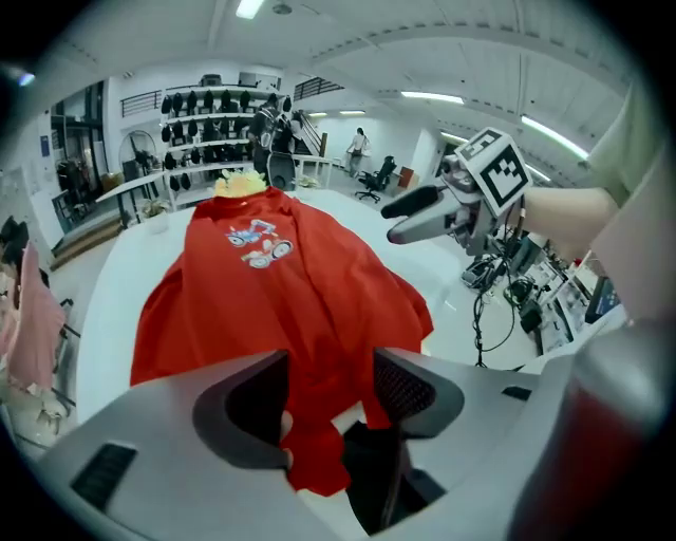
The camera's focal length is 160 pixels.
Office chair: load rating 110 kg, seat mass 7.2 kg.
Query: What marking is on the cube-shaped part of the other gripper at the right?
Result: It has a black and white square marker pattern, like a fiducial tag.
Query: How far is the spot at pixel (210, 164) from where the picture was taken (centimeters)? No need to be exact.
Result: 187
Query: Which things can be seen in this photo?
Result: A red long-sleeved garment on a white table, two grippers, shelves of dark items, an office chair and a few people are in view.
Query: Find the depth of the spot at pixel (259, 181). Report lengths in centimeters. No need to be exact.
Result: 40
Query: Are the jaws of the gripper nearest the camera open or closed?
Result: The gripper's jaws are open, with a gap between them.
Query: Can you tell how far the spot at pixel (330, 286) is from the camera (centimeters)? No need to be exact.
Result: 21
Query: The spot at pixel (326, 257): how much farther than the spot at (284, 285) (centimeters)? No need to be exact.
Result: 4
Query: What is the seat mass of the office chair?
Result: 7.2 kg
